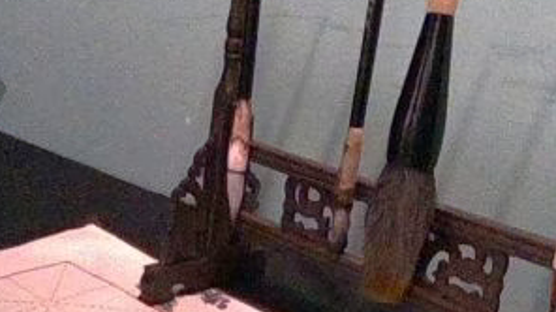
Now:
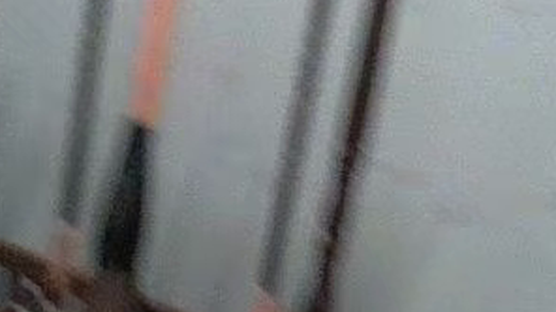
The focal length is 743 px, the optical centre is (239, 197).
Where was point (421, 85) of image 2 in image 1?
out of view
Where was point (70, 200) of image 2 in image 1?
[361, 103]
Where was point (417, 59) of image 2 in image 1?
out of view
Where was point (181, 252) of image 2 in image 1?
[460, 173]
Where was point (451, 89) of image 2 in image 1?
out of view
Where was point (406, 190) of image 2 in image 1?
out of view
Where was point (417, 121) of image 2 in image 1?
out of view
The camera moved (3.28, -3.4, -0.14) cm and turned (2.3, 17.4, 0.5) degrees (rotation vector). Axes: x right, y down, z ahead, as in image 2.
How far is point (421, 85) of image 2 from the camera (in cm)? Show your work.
Match in image 1: out of view, so can't triangulate
Depth by eye ≈ 43.0 cm
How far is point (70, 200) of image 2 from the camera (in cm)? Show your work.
Match in image 1: (361, 103)
Lens distortion: small
Without the rotation = (361, 103) rotated by (-2.3, -17.4, -0.5) degrees = (133, 134)
Disparity in y = 134 - 200 = -66 px
Pixels from centre = 134 - 197 = -63 px
Depth = (focal length · move down - pixels from centre · move ahead) / disparity = (743 · (-3.4) - (-63) · (-0.14)) / (-66) = (-2526.2 - 8.82) / (-66) = -2535.02 / (-66) = 38.4 cm
